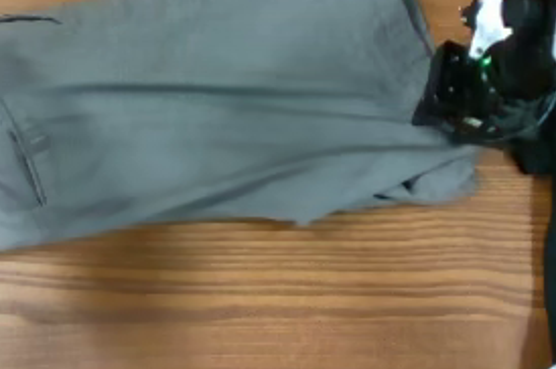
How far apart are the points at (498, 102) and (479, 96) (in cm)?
1.7
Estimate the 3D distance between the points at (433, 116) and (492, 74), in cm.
7.2
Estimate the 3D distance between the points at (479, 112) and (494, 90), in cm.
3.5
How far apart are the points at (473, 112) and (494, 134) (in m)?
0.032
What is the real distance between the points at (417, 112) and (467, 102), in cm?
8.9
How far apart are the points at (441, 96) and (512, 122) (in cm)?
7.0
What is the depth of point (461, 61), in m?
0.815
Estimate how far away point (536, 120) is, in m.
0.817
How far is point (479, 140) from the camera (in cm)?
85.5
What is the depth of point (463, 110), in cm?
79.8
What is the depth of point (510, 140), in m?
0.826
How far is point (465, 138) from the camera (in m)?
0.880
